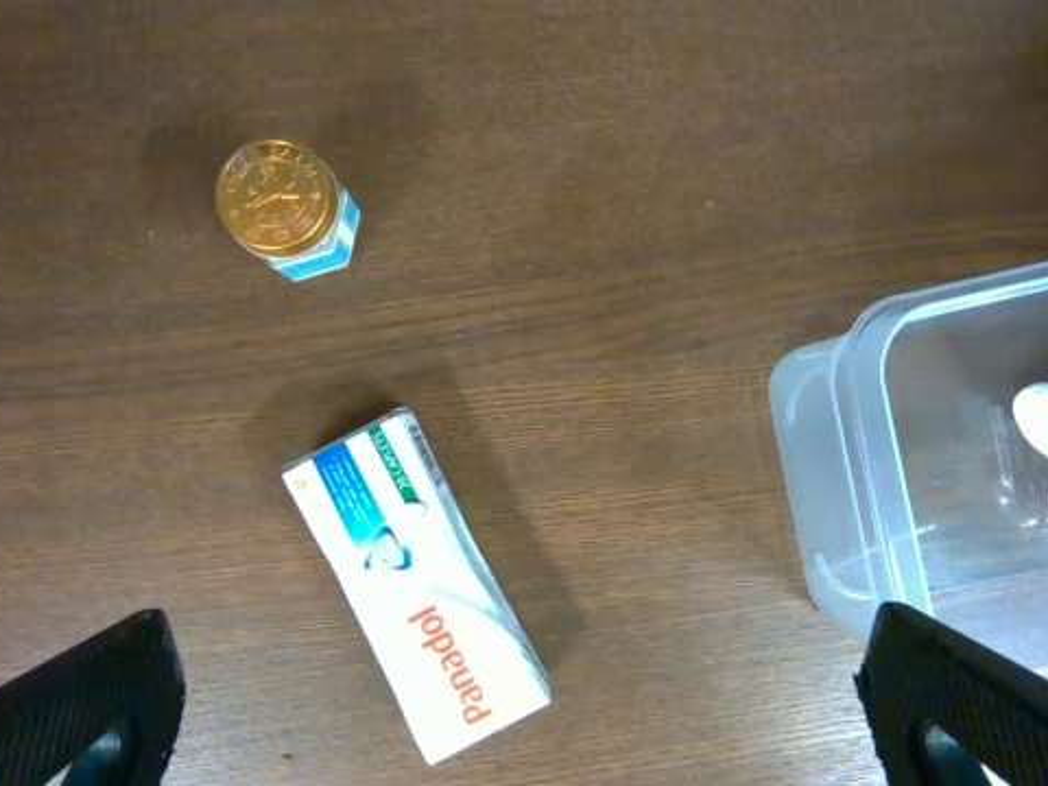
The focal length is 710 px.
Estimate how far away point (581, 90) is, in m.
0.29
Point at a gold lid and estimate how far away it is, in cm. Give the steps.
Position in the image: (276, 186)
Edge pixels: (217, 198), (337, 198)
Apparent size = 337 - 217 = 120 px
True size ~ 3.9 cm
Distance = focal length * true size / apparent size = 710 * 3.9 / 120 = 23.1 cm
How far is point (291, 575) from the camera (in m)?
0.28
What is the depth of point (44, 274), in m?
0.28
